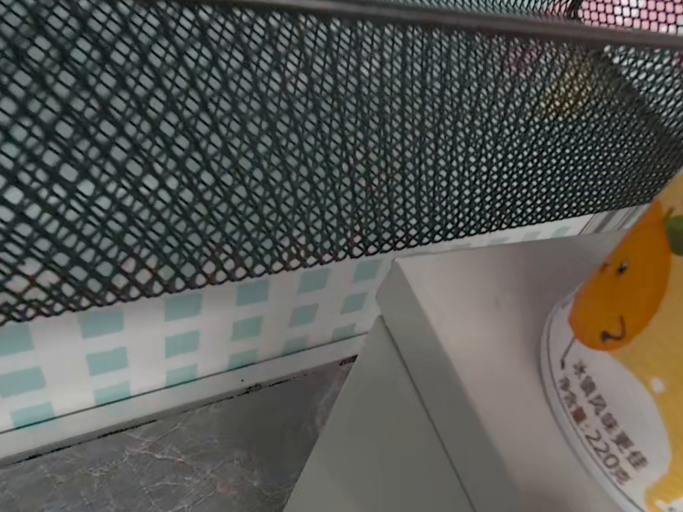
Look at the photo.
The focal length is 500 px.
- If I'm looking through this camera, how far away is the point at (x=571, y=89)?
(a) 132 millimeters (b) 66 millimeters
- a
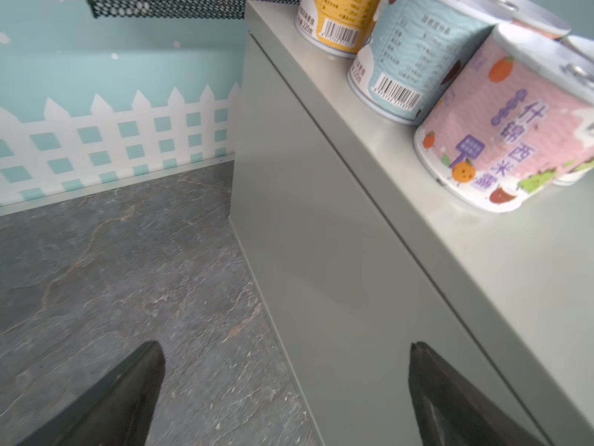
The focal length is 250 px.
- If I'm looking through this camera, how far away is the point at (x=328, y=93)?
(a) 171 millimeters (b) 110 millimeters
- a
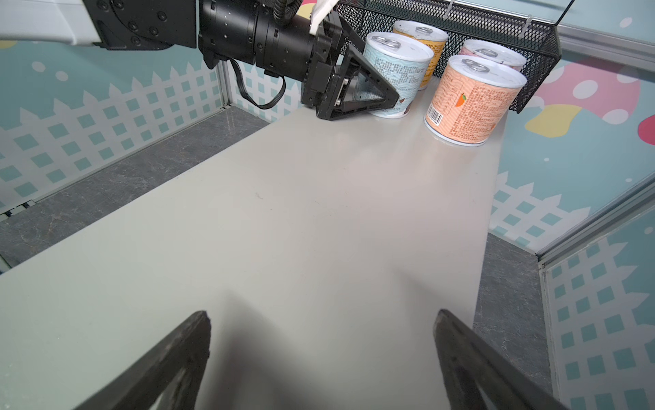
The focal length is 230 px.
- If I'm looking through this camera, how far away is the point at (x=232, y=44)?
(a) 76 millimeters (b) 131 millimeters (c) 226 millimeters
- c
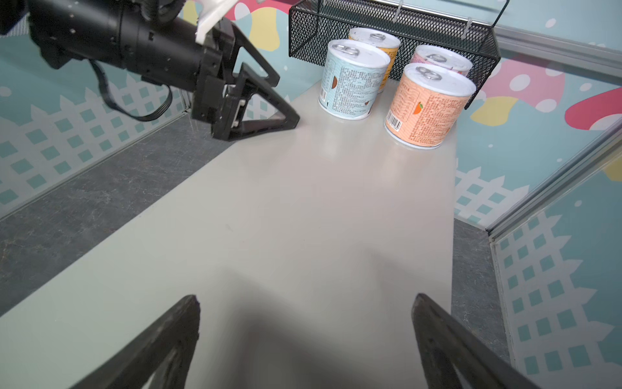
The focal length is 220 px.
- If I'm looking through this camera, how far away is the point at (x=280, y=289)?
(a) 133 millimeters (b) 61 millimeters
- a
